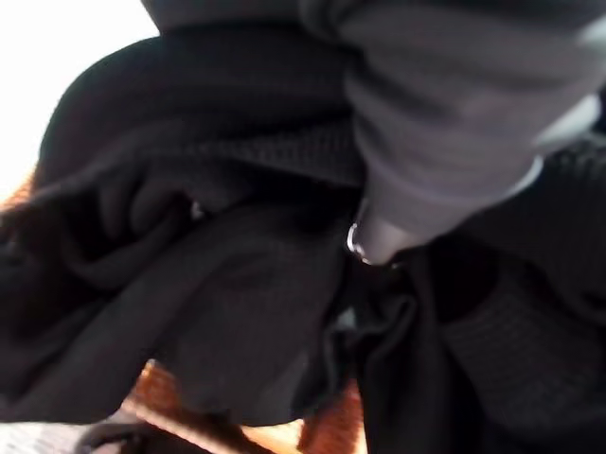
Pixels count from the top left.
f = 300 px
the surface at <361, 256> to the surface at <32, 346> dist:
4.1in
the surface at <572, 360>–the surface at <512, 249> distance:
1.2in
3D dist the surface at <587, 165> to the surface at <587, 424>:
2.7in
